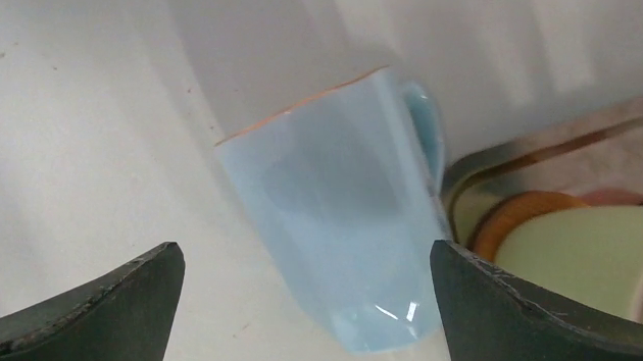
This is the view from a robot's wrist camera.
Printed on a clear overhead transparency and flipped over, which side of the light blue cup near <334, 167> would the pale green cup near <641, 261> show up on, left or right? Left
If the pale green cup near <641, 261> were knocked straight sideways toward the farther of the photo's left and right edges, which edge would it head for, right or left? Left
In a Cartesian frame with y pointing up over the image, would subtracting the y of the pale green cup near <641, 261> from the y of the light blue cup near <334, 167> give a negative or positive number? Positive
